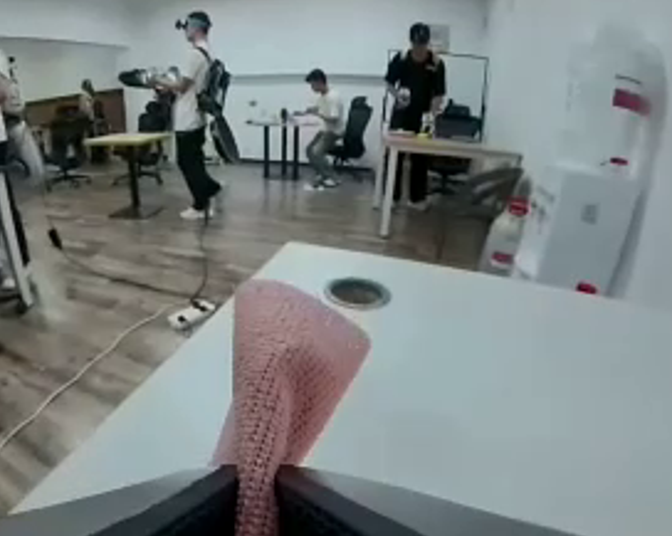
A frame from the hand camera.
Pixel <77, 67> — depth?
The depth is 14.3 ft.
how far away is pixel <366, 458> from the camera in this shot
About 0.7 ft from the camera.
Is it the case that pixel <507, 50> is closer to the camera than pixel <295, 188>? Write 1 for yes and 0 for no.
1
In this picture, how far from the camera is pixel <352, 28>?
15.2 ft from the camera.
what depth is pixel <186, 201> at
The camera is 12.1 ft from pixel <186, 201>.
